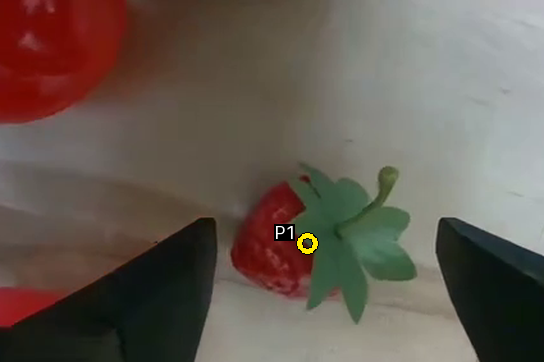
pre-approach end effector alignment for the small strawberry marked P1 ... 8 mm to the left, 1 mm down
